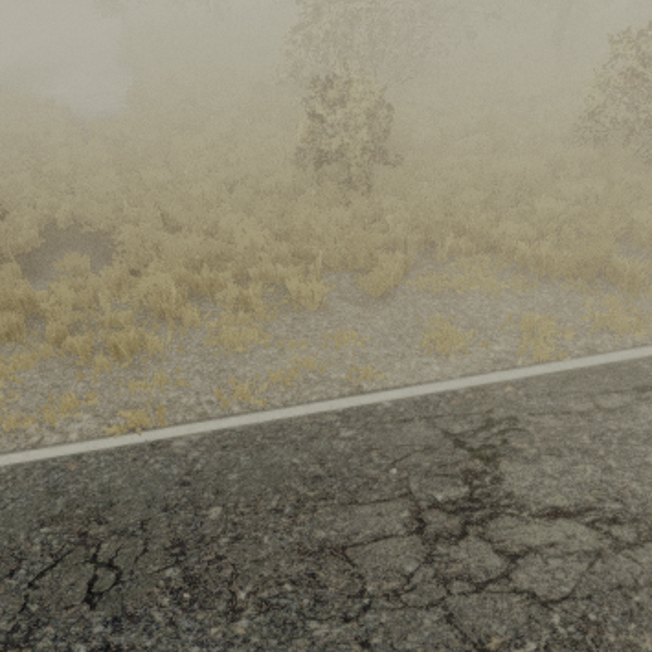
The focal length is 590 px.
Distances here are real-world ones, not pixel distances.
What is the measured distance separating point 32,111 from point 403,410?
16950 millimetres

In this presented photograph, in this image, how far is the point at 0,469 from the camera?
525 cm

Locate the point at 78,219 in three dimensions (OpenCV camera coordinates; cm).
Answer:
(-494, -207, 1137)

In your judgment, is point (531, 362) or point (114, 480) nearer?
point (114, 480)

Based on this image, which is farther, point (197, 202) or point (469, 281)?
point (197, 202)

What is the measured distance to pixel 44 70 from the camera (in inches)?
1032

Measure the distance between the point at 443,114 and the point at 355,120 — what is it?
4335mm

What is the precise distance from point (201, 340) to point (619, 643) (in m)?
5.35

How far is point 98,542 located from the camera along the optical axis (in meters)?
4.49

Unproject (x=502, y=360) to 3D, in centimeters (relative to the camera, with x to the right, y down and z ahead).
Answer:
(196, 44, 701)

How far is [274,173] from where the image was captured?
11.5 meters

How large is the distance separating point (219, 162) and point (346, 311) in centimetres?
679

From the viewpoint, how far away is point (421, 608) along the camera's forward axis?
160 inches

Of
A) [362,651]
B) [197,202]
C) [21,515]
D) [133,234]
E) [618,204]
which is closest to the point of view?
[362,651]

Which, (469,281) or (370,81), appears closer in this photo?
(469,281)

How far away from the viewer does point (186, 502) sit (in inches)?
193

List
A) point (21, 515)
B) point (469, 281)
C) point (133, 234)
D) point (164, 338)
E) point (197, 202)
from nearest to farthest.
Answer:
point (21, 515) < point (164, 338) < point (469, 281) < point (133, 234) < point (197, 202)

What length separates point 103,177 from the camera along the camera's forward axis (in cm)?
1303

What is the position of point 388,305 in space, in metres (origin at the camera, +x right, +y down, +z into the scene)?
(0.79, -0.23, 8.15)

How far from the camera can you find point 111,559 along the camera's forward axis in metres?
4.35

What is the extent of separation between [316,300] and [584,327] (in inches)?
129

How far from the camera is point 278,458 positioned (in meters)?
5.40

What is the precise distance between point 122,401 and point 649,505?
5.13 metres
